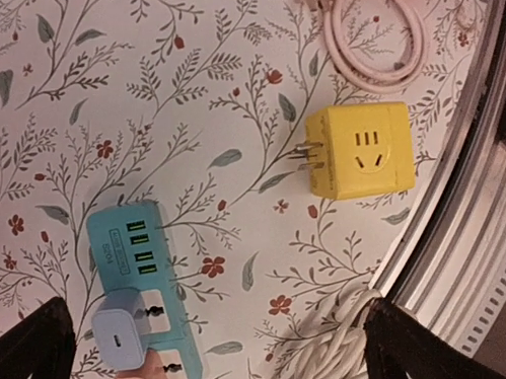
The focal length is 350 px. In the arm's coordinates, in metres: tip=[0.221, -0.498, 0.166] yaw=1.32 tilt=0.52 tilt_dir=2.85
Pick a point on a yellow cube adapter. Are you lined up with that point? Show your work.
Yellow cube adapter: pixel (357, 148)
Going straight down, the gripper lands at: (214, 233)
Offset right in the image ≈ 0.087 m
Offset up in the image ≈ 0.060 m
Image right, in the arm's axes = (cos(yaw), sin(yaw)) = (cos(1.32), sin(1.32)) = (0.248, 0.969)
Image up, in the arm's axes = (-sin(yaw), cos(yaw)) = (-0.969, 0.248)
Move = offset right * image right + offset up * image up = 0.087 * (0.248, 0.969) + 0.060 * (-0.969, 0.248) = (-0.037, 0.099) m
Goal = tip + move = (0.221, -0.498) + (-0.037, 0.099) = (0.184, -0.399) m
Distance to move = sqrt((-0.037)^2 + 0.099^2) = 0.106 m
Lined up (within 0.02 m)? 0.106 >= 0.02, so no
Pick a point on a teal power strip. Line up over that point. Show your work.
Teal power strip: pixel (130, 247)
Going straight down, the gripper lands at: (214, 233)
Offset right in the image ≈ -0.057 m
Offset up in the image ≈ -0.006 m
Image right, in the arm's axes = (cos(yaw), sin(yaw)) = (cos(1.32), sin(1.32)) = (0.248, 0.969)
Image up, in the arm's axes = (-sin(yaw), cos(yaw)) = (-0.969, 0.248)
Move = offset right * image right + offset up * image up = -0.057 * (0.248, 0.969) + (-0.006) * (-0.969, 0.248) = (-0.008, -0.057) m
Goal = tip + move = (0.221, -0.498) + (-0.008, -0.057) = (0.213, -0.555) m
Distance to move = sqrt((-0.008)^2 + (-0.057)^2) = 0.058 m
Lined up before moving (within 0.02 m)? 0.058 >= 0.02, so no
